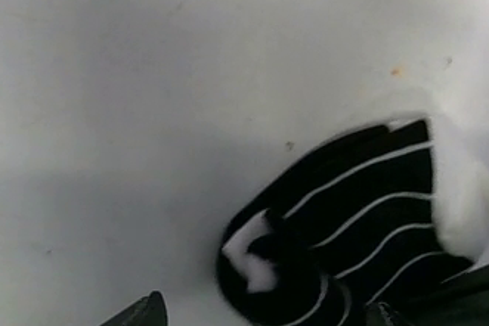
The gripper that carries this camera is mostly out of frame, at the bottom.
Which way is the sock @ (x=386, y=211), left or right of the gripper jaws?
right

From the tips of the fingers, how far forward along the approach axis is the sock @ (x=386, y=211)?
1.9 in

